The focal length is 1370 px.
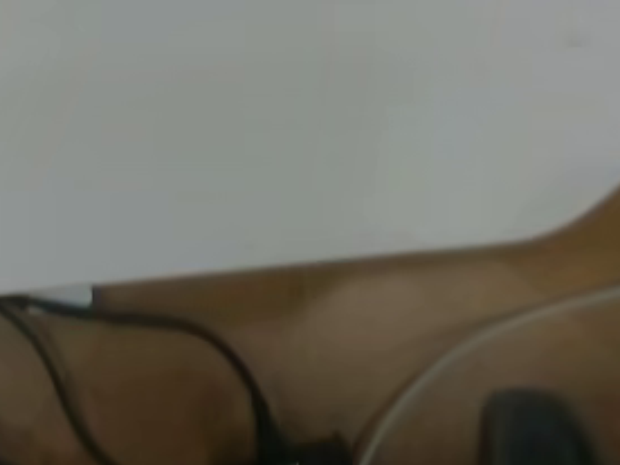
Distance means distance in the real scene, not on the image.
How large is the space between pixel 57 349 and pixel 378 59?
0.783 meters

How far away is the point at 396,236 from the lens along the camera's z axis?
42.4 centimetres

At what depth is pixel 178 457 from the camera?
115.8cm

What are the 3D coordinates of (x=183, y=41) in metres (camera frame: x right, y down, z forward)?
(-0.040, -0.060, 0.426)

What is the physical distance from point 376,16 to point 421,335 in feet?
2.502

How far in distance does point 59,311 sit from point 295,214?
2.512 ft

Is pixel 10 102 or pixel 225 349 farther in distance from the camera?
pixel 225 349

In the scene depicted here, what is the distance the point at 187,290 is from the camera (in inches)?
45.62

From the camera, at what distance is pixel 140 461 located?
3.797ft

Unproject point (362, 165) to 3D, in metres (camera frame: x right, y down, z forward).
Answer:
(0.016, -0.021, 0.425)

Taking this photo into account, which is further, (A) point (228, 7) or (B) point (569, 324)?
(B) point (569, 324)

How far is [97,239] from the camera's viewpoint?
423mm

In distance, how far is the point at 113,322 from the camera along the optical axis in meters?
1.159

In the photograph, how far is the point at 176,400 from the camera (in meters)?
1.160

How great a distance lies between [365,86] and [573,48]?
2.58 inches

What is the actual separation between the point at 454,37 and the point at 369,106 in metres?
0.034

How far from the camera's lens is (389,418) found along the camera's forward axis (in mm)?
1165

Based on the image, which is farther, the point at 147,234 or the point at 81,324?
the point at 81,324

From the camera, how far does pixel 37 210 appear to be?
423 millimetres

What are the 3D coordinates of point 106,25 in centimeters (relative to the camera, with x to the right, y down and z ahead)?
(-6.4, -6.5, 42.6)

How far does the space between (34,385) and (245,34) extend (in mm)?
784
